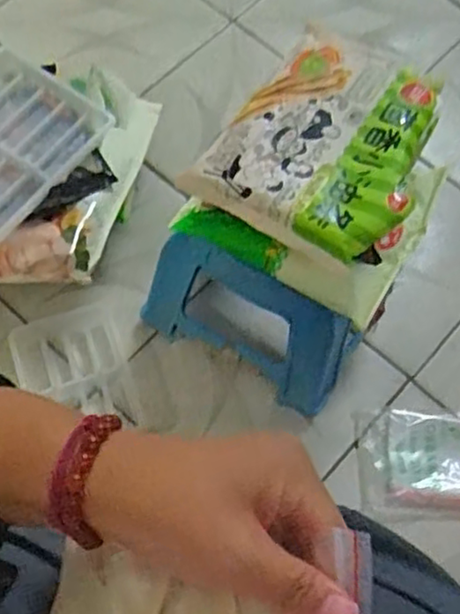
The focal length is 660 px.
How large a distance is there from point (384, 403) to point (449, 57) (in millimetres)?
632

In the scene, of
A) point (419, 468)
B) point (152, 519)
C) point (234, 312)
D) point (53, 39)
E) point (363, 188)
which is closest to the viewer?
point (152, 519)

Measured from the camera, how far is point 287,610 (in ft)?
0.792

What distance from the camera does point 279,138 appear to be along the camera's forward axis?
0.628m

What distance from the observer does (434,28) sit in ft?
3.993

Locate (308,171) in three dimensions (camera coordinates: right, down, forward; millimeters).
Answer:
(70, -120, 617)

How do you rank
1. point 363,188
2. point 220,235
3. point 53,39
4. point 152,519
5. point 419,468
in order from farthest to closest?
point 53,39
point 419,468
point 220,235
point 363,188
point 152,519

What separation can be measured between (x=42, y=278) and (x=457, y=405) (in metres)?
0.576

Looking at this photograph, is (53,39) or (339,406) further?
(53,39)

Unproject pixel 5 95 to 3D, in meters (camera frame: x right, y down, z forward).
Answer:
(-0.292, -0.271, 0.886)

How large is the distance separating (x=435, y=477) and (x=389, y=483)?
2.45 inches

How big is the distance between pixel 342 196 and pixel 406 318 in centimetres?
39.7

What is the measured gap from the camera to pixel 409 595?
1.246 feet

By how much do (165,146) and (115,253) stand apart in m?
0.230

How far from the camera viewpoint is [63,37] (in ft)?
3.692

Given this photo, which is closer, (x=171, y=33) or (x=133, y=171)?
(x=133, y=171)

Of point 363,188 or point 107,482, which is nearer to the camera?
point 107,482

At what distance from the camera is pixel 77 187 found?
0.863 metres

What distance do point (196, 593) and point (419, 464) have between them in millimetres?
660

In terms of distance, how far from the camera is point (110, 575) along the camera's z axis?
0.933 ft

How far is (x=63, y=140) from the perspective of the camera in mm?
874

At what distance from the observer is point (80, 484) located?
0.808ft

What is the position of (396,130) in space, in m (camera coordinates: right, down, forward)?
(0.151, -0.157, 0.632)
